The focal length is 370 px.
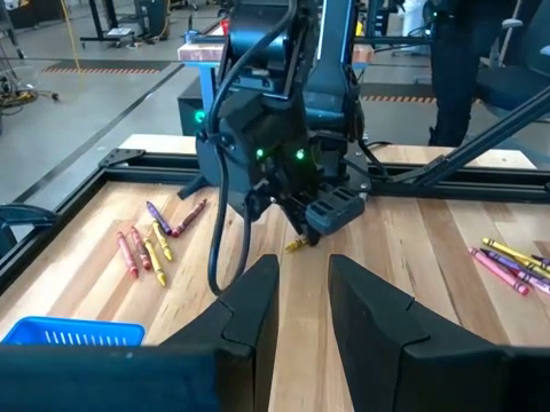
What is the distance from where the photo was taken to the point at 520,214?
0.53 m

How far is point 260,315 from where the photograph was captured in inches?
2.68

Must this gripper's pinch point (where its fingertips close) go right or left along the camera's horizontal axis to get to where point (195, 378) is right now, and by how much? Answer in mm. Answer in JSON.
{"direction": "left", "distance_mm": 17}

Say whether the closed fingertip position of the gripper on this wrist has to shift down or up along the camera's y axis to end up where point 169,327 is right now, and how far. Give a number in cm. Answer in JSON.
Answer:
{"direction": "down", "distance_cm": 10.4}

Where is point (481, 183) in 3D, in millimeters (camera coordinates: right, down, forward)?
(319, -34, 571)

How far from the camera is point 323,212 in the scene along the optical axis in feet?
1.22

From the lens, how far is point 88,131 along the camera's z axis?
2.96m

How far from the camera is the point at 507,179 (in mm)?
582

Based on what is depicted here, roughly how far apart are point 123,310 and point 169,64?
4.72m

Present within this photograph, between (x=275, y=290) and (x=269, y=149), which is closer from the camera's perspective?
(x=275, y=290)

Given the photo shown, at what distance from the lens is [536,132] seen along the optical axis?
2.79 m

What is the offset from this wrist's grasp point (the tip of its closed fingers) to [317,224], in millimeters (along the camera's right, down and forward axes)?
(33, -1, 259)

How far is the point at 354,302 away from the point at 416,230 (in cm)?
45.6

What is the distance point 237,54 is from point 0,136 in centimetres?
335.7

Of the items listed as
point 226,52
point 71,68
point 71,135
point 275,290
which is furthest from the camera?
point 71,68

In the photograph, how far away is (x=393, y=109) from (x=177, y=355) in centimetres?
347.9

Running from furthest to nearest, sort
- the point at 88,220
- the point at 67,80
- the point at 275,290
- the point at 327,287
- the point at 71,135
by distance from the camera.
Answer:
1. the point at 67,80
2. the point at 71,135
3. the point at 88,220
4. the point at 327,287
5. the point at 275,290

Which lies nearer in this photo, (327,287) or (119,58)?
(327,287)

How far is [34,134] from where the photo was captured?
2.91 meters

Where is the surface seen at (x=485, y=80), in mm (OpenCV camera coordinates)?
(1198, -715, 2109)

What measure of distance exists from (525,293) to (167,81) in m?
4.13

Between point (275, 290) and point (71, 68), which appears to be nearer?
point (275, 290)

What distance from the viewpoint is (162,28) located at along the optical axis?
17.889ft

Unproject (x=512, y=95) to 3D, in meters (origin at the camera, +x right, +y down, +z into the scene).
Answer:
(1.242, -0.578, 1.930)

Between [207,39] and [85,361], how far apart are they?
175.0 centimetres

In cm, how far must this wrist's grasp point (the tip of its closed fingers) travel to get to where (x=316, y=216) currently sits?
26.1

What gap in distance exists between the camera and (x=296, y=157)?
0.38m
